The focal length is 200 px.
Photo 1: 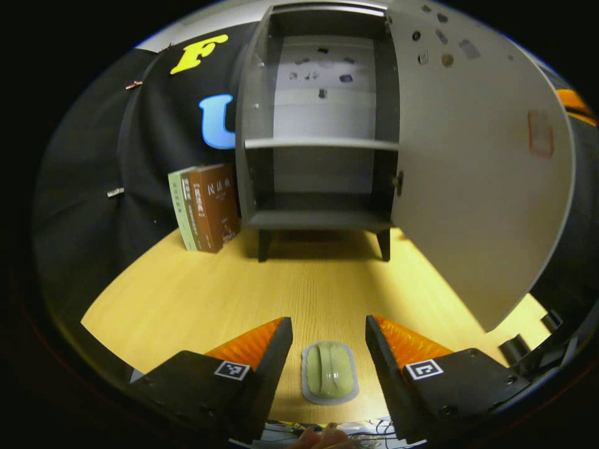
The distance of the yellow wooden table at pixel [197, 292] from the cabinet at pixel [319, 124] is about 67.2 cm.
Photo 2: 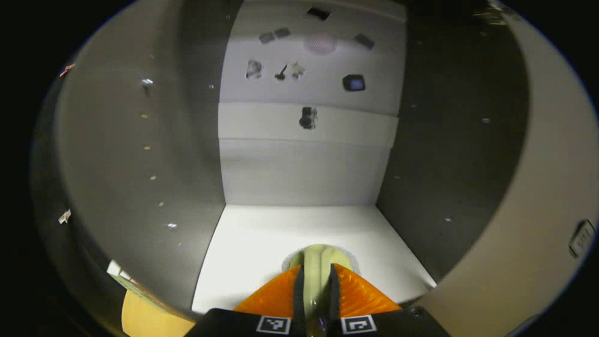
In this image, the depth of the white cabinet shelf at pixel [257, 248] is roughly 29.1 cm.
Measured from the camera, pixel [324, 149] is 37.8 cm away.
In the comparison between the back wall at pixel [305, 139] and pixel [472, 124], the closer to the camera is pixel [472, 124].
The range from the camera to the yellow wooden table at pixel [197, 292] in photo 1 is 39.2 cm.
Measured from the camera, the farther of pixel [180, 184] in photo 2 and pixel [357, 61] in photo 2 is pixel [357, 61] in photo 2.
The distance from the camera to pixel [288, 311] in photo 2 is 7.1 cm.
